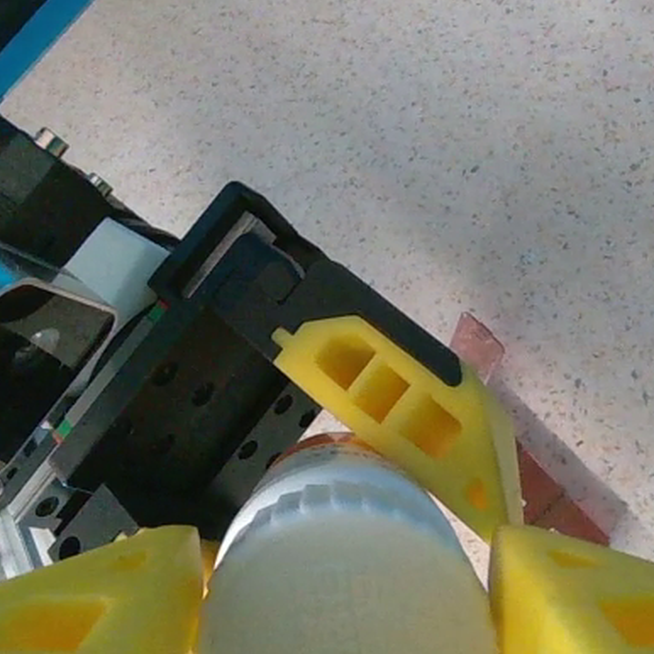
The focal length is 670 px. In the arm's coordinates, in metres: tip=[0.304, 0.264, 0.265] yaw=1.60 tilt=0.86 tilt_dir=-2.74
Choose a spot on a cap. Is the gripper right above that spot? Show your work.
Cap: at (351, 593)
Going straight down, the gripper lands at: (346, 558)
Offset right in the image ≈ 0.004 m
Offset up in the image ≈ -0.004 m
Image right, in the arm's axes = (cos(yaw), sin(yaw)) = (cos(1.60), sin(1.60)) = (-0.029, 1.000)
Image up, in the arm's axes = (-sin(yaw), cos(yaw)) = (-1.000, -0.029)
Move = offset right · image right + offset up · image up = 0.004 · (-0.029, 1.000) + (-0.004) · (-1.000, -0.029) = (0.004, 0.004) m
Target = tip + move = (0.304, 0.264) + (0.004, 0.004) = (0.308, 0.268) m
Length of the move = √(0.004² + 0.004²) = 0.006 m
Lined up (within 0.02 m)? 0.006 < 0.02, so yes
